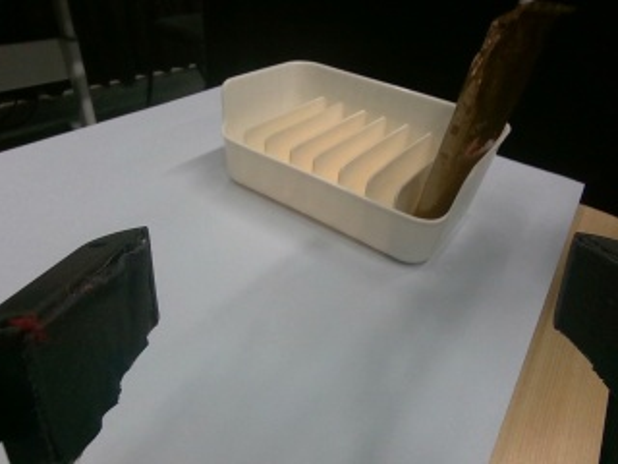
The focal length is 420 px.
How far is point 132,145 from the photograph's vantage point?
456 millimetres

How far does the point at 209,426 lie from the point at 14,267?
189 millimetres

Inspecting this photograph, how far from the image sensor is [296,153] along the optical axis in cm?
35.2

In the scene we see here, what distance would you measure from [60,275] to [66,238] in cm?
29.4

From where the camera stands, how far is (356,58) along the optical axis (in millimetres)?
1025

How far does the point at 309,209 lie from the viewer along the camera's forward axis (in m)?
0.363

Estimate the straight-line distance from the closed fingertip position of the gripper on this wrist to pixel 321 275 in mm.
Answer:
208

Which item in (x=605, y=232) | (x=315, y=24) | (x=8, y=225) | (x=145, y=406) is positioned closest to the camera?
(x=145, y=406)

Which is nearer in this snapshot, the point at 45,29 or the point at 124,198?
the point at 124,198

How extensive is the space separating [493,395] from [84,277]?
249 mm

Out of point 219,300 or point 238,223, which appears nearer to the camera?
point 219,300

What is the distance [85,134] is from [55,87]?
1.849 metres

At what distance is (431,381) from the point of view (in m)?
0.251

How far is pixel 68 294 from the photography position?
6.3 cm

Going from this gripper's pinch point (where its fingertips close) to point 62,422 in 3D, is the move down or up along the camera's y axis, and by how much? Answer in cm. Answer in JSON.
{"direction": "down", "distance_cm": 2.2}

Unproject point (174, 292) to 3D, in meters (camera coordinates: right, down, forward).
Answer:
(-0.093, 0.042, 0.290)

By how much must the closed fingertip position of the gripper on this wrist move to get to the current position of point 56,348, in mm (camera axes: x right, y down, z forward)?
(-48, 10, -52)

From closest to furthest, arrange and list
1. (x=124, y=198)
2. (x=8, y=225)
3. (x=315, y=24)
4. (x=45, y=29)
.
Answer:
1. (x=8, y=225)
2. (x=124, y=198)
3. (x=315, y=24)
4. (x=45, y=29)

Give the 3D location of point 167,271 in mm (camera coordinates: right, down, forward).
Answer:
(-103, 29, 305)

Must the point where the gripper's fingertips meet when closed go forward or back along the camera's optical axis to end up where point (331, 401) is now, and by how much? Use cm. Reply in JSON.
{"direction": "forward", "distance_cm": 12.3}

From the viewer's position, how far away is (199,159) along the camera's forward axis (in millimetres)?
444

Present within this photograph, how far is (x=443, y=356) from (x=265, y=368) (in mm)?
113

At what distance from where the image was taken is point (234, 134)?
40.0 centimetres

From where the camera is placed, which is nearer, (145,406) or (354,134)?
(145,406)

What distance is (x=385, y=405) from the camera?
237 mm

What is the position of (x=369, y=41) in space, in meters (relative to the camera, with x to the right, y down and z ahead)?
(0.144, -0.448, 0.978)

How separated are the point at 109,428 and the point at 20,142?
1.813m
